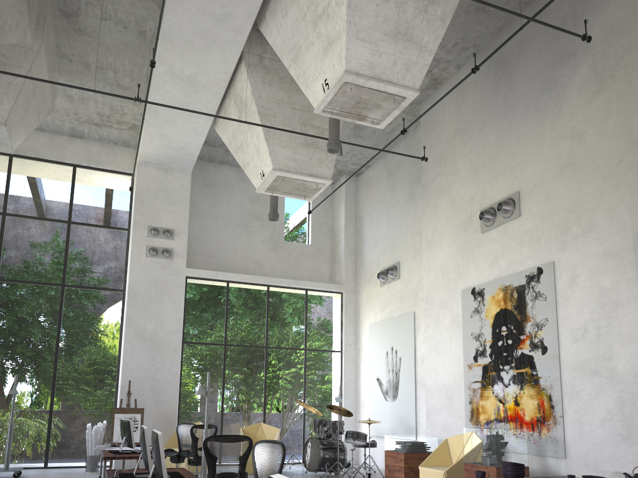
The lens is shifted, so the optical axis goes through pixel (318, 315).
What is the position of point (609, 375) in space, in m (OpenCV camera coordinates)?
(3.99, 0.83, 7.53)

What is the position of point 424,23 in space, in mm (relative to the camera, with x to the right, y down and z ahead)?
(1416, -3906, 7335)

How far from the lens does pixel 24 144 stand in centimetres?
1410

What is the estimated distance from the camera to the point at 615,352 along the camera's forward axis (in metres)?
7.47

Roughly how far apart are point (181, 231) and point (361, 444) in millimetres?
7214

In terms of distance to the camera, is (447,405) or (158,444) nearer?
(158,444)

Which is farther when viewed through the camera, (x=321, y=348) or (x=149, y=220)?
(x=321, y=348)

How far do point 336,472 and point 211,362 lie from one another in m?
16.6

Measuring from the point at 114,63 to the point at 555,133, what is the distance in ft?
28.9

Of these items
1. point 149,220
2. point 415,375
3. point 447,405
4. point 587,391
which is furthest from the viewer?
point 149,220

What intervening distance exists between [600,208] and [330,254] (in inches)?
386

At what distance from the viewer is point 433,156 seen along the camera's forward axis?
12.1 metres

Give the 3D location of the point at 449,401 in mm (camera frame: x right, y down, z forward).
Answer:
(2590, 1723, 10860)

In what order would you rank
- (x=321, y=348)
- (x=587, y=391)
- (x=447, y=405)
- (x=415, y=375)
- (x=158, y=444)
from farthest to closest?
(x=321, y=348)
(x=415, y=375)
(x=447, y=405)
(x=587, y=391)
(x=158, y=444)

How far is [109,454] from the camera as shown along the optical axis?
9.03 metres

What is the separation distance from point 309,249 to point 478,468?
10.0 m

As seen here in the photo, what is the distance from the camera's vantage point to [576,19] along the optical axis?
8.57 meters

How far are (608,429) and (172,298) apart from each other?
34.1 ft

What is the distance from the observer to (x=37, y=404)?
52.7 metres

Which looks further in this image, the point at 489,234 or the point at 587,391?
the point at 489,234

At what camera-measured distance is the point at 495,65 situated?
1037cm

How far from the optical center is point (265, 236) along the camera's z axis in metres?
16.2

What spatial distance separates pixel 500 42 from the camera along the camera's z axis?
10.3 meters
